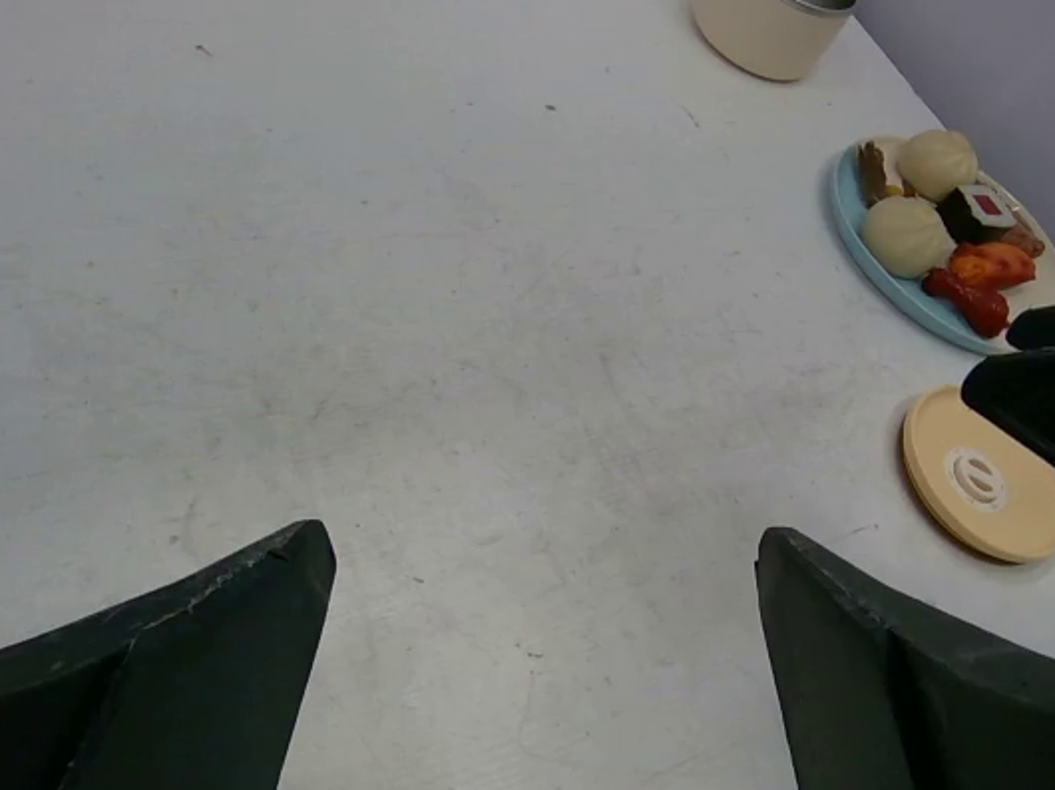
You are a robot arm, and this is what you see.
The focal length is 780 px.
Prompt: If the food located at (904,233) were pushed sideways toward the image's middle, would it go left or right?
Response: left

Prompt: Should someone behind the camera, looking the same way, grab the cream-coloured container located at (771,20) with their left or right hand if they want to reach across their body?
Response: left

